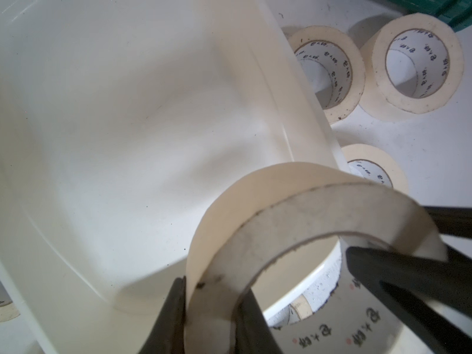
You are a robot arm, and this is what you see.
Relative to where the hand is now, is the roll near (417, 38) left or right? Right
How far away along the pointing direction is the roll near (417, 38) from the gripper fingertips? No need to be exact. 24 cm
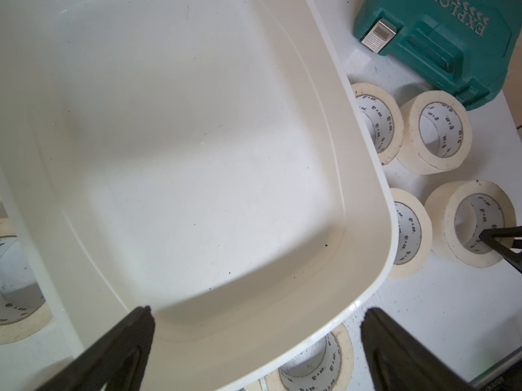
Relative to where the hand is now, is the roll near (478, 197) left or right? Right
How far away along the pointing direction is the roll near (478, 197) from the gripper fingertips? No need to be exact. 23 cm
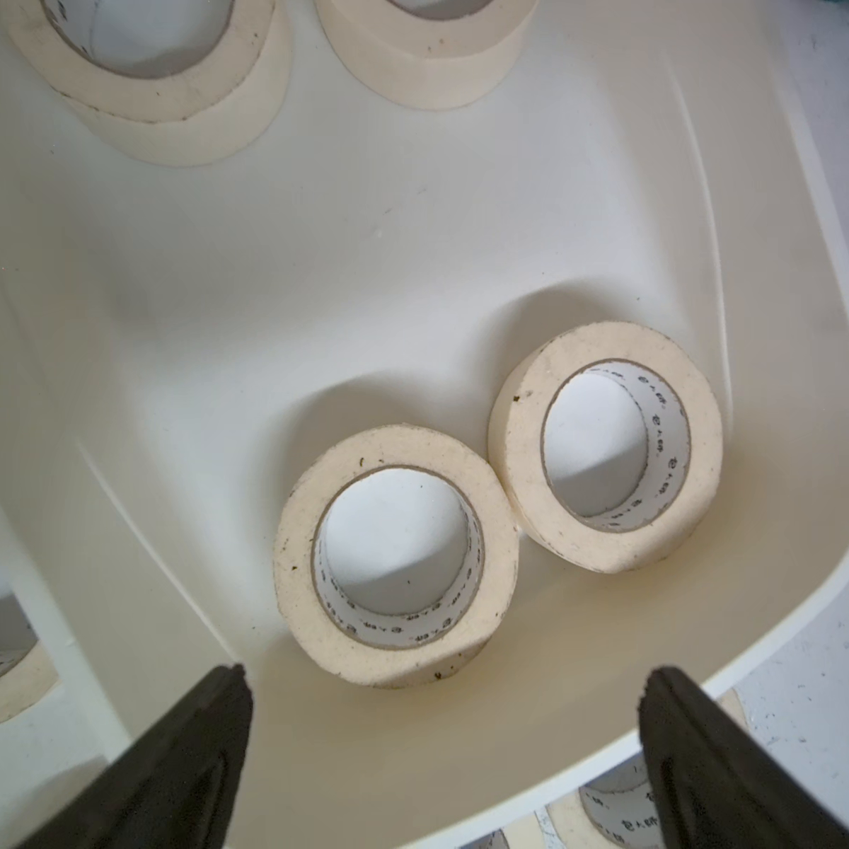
How far away along the pointing direction is the cream art tape roll near (433, 60) from the gripper fingertips? No need to be exact. 21 cm
